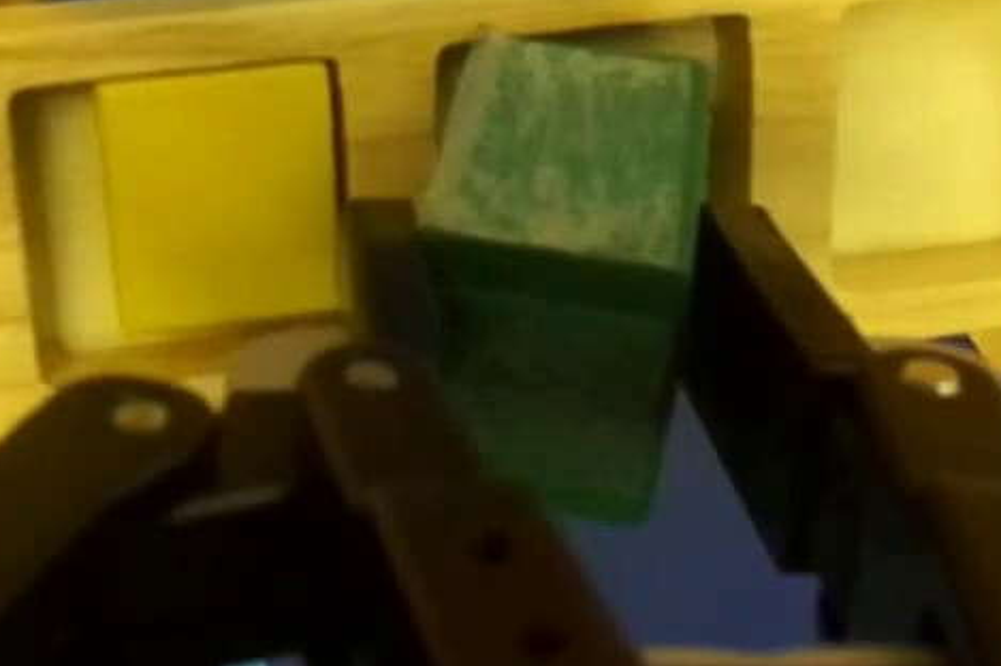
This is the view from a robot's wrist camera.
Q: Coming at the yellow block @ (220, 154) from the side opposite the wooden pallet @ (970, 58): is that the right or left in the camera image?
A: Left.
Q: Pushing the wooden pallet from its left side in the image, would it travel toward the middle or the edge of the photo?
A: The edge.
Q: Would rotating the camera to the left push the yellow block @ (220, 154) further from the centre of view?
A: No.
